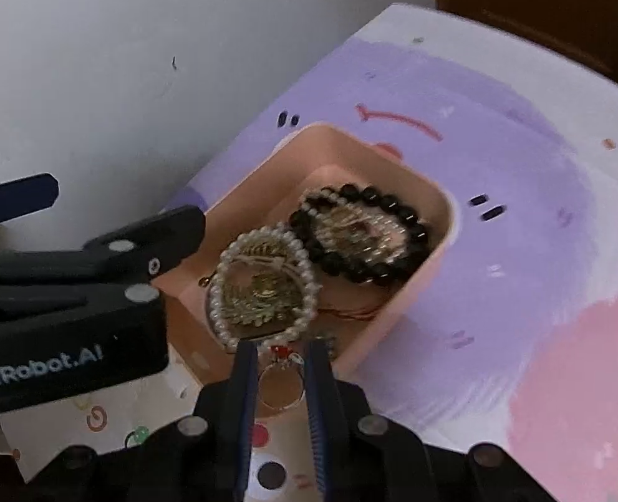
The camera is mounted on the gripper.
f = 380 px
Prompt: Tell me the distance from the viewpoint to the spot at (231, 171).
Response: It's about 12.5 inches away.

Prompt: Tell me the distance from the viewpoint to the spot at (438, 42).
Response: It's about 14.2 inches away.

Prompt: Tell me the distance from the viewpoint to the spot at (212, 477).
Response: It's about 2.7 inches away.

Prompt: Tell me the distance from the viewpoint to the spot at (208, 88).
Response: It's about 29.8 inches away.

